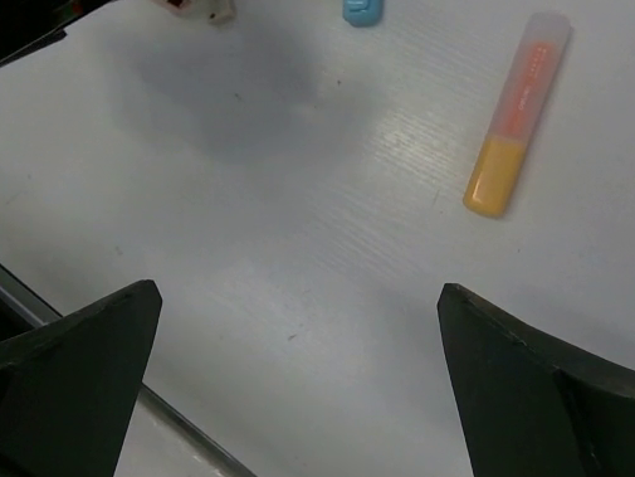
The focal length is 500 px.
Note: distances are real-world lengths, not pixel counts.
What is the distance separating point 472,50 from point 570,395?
270 millimetres

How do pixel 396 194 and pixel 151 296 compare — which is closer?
pixel 151 296

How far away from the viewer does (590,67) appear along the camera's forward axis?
27.7cm

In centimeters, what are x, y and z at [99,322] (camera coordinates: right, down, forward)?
(-4.9, 1.9, 11.1)

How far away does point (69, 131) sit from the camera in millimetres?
413

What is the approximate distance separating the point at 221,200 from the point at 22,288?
226mm

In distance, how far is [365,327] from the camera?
0.333 meters

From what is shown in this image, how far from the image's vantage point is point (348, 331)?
13.26 inches

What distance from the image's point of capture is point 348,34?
1.064 ft

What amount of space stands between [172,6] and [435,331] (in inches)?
11.71

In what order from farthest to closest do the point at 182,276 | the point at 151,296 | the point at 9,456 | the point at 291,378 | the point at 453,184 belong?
the point at 182,276 → the point at 291,378 → the point at 453,184 → the point at 151,296 → the point at 9,456

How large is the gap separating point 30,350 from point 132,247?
322 mm

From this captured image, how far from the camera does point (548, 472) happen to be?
0.262ft

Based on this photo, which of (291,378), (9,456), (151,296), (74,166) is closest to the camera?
(9,456)

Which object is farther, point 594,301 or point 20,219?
point 20,219

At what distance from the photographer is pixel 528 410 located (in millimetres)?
87

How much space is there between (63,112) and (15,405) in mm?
397

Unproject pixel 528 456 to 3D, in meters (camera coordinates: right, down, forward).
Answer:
(0.037, 0.039, 0.087)

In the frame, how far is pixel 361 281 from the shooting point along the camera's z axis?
332 millimetres

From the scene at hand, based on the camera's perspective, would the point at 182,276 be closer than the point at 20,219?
Yes

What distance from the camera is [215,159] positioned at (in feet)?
1.197

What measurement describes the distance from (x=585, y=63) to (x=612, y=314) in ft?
0.471

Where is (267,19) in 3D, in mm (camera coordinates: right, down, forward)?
(-36, -154, 344)
